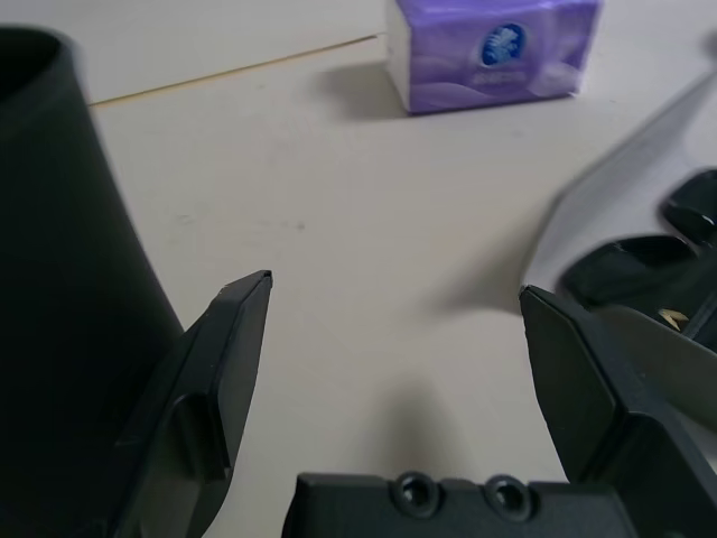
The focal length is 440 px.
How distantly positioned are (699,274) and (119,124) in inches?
14.52

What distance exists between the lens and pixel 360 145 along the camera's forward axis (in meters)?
0.283

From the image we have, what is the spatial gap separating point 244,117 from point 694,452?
0.323 m

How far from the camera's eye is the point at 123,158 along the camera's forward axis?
0.971 ft

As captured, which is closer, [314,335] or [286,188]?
[314,335]

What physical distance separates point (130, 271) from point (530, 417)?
0.435ft

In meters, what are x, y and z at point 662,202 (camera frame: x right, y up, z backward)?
(0.154, 0.035, -0.218)

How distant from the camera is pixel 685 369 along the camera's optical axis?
138 millimetres

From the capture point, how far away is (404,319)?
7.25 inches

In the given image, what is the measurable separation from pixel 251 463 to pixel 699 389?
0.147 m

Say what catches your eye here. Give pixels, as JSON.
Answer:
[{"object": "cup wall", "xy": [56, 281]}]

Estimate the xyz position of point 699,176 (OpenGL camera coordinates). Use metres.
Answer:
(0.173, 0.048, -0.219)

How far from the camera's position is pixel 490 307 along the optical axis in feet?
0.607

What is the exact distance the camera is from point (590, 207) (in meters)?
0.188

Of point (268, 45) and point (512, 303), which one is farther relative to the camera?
point (268, 45)

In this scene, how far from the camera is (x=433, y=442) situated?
14.8 cm

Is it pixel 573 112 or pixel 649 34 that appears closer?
pixel 573 112

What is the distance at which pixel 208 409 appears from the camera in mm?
77
